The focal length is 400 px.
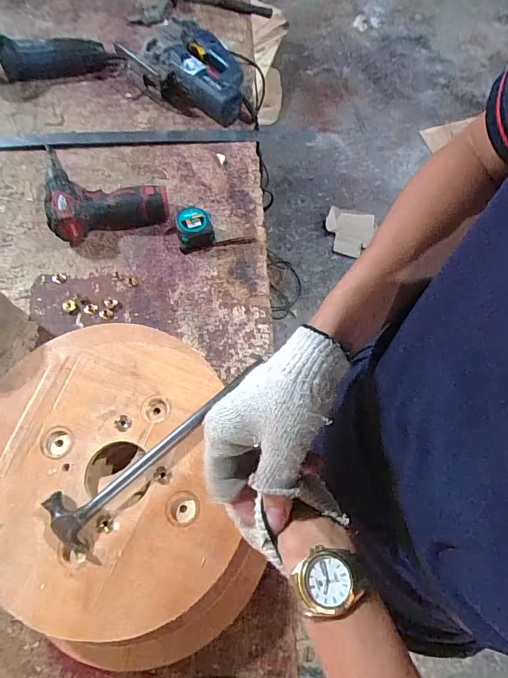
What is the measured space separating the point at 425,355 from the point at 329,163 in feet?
5.388

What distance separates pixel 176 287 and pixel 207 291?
51 mm

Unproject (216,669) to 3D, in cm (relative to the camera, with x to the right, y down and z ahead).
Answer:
(-4.4, 38.2, 46.3)

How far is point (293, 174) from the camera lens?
5.496 ft

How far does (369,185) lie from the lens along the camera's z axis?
1669mm

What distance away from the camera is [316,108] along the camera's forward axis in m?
1.766

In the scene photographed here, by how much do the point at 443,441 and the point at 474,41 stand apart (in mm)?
2306

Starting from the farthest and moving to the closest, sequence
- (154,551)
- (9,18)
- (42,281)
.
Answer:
1. (9,18)
2. (42,281)
3. (154,551)

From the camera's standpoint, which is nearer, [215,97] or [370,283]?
[370,283]

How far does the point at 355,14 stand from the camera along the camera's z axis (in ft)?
6.328

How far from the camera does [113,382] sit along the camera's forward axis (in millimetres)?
509

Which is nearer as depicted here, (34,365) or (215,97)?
(34,365)

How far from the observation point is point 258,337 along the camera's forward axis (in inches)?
24.68

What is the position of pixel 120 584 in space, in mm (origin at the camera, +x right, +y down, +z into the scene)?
(-142, 261, 425)

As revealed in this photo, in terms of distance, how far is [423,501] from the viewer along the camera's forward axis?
0.884ft

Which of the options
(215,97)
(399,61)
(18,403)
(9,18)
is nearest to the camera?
(18,403)

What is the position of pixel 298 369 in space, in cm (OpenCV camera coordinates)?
(3.2, 2.2, 28.5)

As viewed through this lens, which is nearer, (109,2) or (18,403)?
(18,403)

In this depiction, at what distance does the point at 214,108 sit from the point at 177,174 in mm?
163

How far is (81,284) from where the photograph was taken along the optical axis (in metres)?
0.647

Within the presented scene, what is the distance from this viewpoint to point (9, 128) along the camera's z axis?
2.512ft

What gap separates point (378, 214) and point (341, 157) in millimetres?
327

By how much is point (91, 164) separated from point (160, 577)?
2.284 ft
